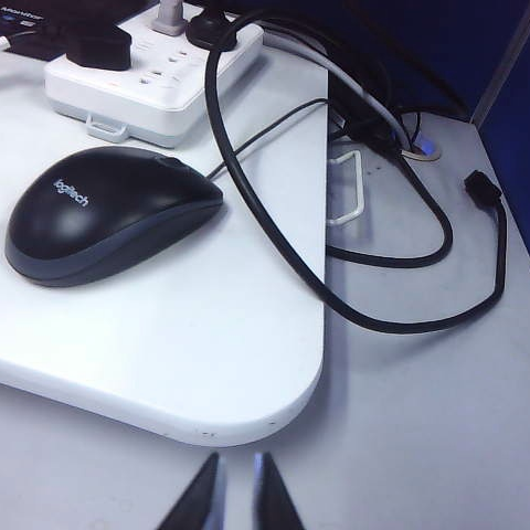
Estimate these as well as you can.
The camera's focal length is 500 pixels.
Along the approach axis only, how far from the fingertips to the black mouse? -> 13 centimeters.
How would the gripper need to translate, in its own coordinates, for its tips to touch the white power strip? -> Left by 9 centimeters; up by 2 centimeters; forward by 29 centimeters.
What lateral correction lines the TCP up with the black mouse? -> Left by 7 centimeters.
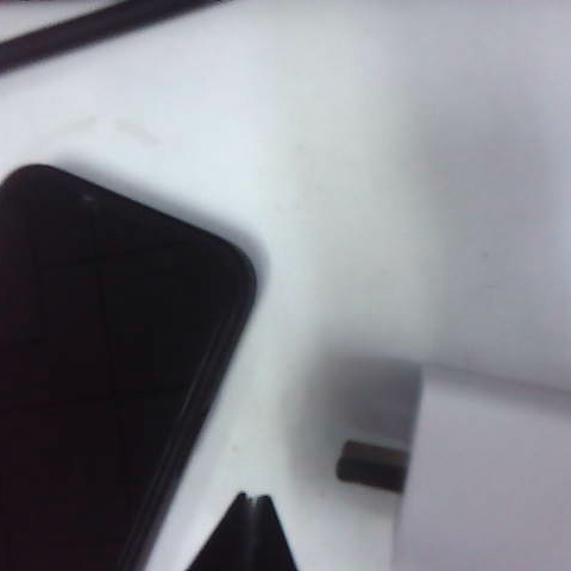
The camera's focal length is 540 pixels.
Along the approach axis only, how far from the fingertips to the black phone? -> 6 centimeters.
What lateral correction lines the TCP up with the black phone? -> Left by 5 centimeters.
